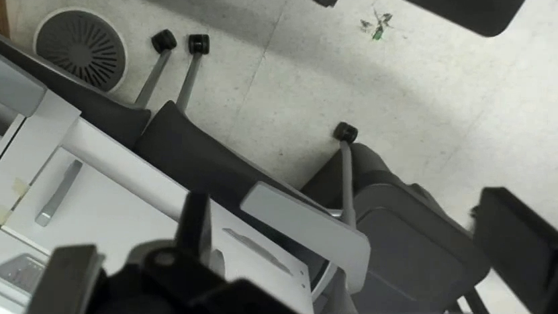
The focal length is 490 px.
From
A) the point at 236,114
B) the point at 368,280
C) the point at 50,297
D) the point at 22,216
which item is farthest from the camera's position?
the point at 236,114

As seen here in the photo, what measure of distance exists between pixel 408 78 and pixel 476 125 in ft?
0.808

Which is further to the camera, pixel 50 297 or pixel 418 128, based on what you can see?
pixel 418 128

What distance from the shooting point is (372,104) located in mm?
1347

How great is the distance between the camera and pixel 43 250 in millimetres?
543

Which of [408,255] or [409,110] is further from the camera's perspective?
[409,110]

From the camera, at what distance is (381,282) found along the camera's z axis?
47.16 inches

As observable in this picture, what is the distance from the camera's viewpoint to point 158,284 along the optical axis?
10.5 centimetres

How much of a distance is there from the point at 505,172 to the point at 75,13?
1.251 meters

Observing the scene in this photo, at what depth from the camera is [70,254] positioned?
110 mm

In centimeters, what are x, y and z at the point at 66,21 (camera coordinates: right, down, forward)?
(-52.8, -33.9, 120.3)

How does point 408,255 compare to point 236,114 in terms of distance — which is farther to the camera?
point 236,114

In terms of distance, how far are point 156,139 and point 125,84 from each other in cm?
49.2

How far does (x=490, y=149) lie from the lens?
1421mm

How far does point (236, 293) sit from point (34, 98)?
601mm

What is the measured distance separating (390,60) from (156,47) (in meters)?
0.605

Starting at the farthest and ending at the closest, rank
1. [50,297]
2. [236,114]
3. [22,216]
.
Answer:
[236,114] → [22,216] → [50,297]

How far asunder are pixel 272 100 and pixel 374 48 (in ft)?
0.966

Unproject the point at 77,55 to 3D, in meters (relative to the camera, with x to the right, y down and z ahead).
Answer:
(-0.519, -0.262, 1.245)

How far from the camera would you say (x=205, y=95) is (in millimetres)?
1317

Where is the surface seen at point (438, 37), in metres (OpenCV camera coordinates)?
(0.403, -0.303, 1.270)

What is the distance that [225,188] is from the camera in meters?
0.889

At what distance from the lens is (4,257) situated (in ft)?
1.623
